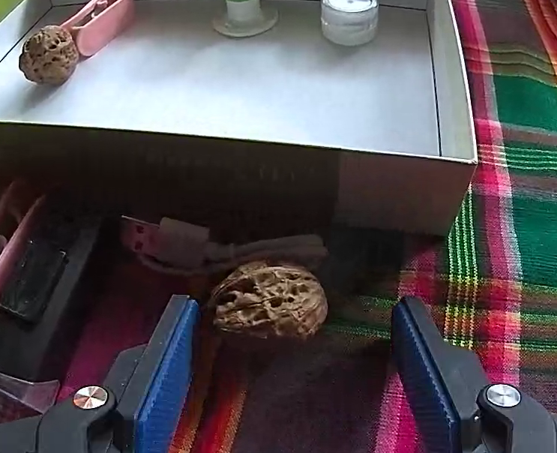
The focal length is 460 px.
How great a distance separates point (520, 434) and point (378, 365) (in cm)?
5.8

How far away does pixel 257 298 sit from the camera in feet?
0.36

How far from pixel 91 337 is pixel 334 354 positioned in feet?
0.24

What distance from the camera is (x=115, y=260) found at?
0.14 metres

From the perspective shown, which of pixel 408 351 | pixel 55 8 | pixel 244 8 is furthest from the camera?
pixel 55 8

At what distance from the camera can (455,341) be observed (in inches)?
4.90

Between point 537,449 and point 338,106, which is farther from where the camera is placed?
point 338,106

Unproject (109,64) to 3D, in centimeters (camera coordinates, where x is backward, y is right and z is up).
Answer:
(-20.9, -8.5, 8.0)

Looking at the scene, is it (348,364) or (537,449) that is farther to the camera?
(348,364)

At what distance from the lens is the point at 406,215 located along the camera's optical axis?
0.14m

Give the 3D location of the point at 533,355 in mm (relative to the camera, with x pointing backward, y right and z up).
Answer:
(-118, 75, -39)

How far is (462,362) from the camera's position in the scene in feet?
0.29

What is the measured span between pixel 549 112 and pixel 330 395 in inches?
6.07

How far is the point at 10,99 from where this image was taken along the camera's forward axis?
20.1cm

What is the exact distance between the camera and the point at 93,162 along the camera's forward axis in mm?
142

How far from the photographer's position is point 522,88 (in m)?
0.18

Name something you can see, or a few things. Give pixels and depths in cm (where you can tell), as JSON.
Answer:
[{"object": "shallow green-rimmed box", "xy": [175, 143], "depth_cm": 12.8}, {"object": "USB cable", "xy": [205, 246]}]

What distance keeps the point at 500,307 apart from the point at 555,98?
11.6cm
